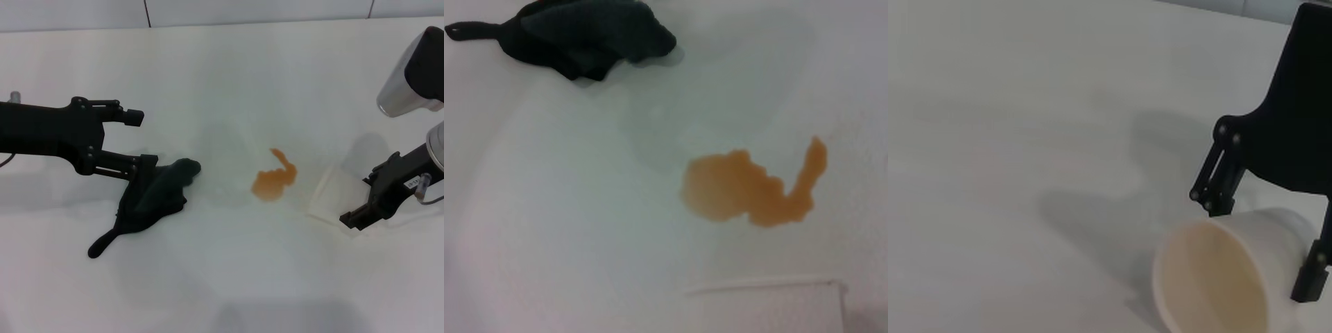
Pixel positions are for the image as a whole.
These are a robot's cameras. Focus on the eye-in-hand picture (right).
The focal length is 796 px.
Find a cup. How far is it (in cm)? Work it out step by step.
Position in the image: (1219, 286)
Endpoints: (1152, 268), (1297, 303)
Apparent size = √((1297 − 1152)² + (303 − 268)²) = 149 px
Real size ≈ 7.6 cm
Depth = focal length × real size / apparent size = 796 × 7.6 / 149 = 40.6 cm
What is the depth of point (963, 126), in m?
0.611
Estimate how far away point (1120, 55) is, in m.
0.766
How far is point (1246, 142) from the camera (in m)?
0.427
